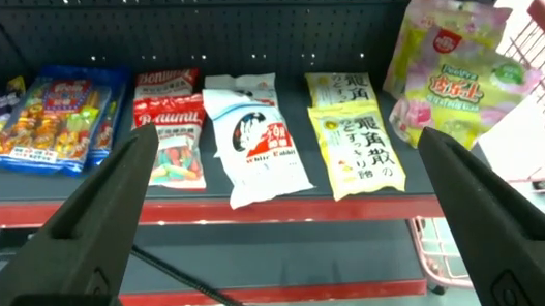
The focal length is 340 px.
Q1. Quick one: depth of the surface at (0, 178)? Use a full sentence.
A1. The surface at (0, 178) appears at a camera distance of 21.0 in.

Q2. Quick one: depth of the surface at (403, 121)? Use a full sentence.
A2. The surface at (403, 121) appears at a camera distance of 23.8 in.

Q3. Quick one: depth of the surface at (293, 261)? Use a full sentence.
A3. The surface at (293, 261) appears at a camera distance of 33.4 in.

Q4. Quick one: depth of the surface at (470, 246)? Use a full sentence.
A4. The surface at (470, 246) appears at a camera distance of 3.9 in.

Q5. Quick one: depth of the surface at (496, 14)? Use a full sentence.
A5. The surface at (496, 14) appears at a camera distance of 22.2 in.

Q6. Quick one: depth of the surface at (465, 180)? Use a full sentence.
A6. The surface at (465, 180) appears at a camera distance of 4.0 in.

